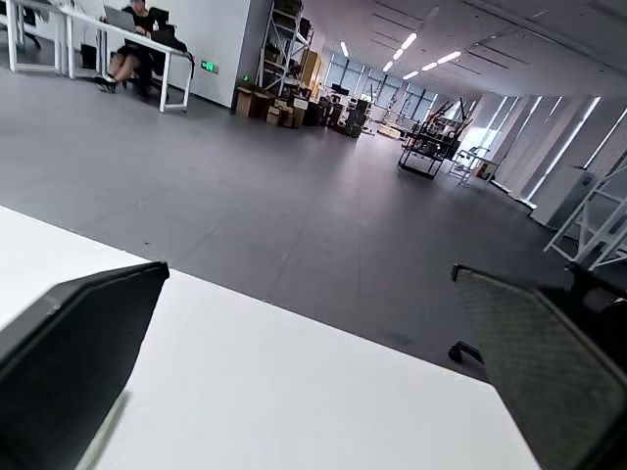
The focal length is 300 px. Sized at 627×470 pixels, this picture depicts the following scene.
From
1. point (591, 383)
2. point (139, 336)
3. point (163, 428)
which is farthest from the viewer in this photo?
point (163, 428)

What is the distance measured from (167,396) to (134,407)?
0.023 m

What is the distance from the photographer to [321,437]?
0.249 meters

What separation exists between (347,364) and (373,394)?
0.127ft

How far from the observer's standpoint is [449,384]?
346mm

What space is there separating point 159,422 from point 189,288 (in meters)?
0.149

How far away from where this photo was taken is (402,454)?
10.16 inches

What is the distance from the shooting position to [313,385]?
28.7 centimetres

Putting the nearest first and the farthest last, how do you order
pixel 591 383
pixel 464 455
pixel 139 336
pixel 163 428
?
pixel 591 383 → pixel 139 336 → pixel 163 428 → pixel 464 455

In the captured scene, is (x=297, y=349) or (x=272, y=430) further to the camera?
(x=297, y=349)

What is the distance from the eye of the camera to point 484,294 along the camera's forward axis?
0.080 meters

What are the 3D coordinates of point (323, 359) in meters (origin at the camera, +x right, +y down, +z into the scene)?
(0.011, 0.115, 0.317)

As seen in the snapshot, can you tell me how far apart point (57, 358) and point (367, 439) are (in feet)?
0.877

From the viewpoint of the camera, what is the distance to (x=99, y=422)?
69mm

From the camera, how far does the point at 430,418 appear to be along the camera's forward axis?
29.9 cm

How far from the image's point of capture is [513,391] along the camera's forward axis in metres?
0.070

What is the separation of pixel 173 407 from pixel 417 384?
0.809 feet

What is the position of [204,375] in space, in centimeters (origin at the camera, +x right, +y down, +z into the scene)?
(-9.5, 10.8, 25.9)

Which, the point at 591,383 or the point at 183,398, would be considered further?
the point at 183,398

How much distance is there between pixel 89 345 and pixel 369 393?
0.939 ft

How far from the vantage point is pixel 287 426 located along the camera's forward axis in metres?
0.246

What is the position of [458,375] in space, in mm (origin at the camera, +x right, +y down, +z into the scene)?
(177, 151, 362)
